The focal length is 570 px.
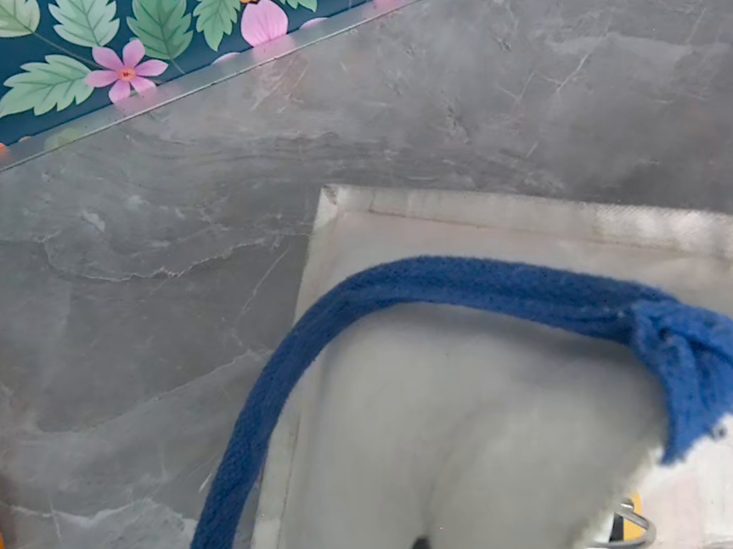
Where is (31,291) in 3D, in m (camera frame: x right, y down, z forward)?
(-0.236, 0.009, 0.460)

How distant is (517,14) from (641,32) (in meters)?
0.115

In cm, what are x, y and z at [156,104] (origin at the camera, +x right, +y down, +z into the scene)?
(-17.3, -13.7, 51.2)

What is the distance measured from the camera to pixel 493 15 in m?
0.502

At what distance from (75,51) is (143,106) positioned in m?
0.059

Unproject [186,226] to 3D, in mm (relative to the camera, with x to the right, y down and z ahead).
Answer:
(-132, -36, 462)

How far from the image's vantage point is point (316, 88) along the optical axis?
0.495 metres

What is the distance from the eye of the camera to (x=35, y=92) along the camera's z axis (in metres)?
0.506

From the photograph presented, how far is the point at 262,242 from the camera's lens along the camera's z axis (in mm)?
448

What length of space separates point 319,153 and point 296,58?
0.099 meters

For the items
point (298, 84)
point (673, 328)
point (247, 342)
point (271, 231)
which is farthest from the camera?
point (298, 84)

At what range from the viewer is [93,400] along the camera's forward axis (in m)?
0.422

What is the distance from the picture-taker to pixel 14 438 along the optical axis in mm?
420

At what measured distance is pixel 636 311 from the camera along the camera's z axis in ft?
0.296

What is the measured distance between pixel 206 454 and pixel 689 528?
29.3 centimetres

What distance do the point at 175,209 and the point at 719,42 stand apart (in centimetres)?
48.6

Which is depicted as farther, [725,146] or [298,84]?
[298,84]

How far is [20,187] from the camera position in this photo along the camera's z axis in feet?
1.630

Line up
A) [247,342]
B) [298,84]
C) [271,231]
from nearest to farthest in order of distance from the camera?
[247,342], [271,231], [298,84]

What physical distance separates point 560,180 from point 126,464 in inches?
14.00

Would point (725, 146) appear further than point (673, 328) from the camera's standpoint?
Yes

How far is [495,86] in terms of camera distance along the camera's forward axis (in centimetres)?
47.2

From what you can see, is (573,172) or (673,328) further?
(573,172)
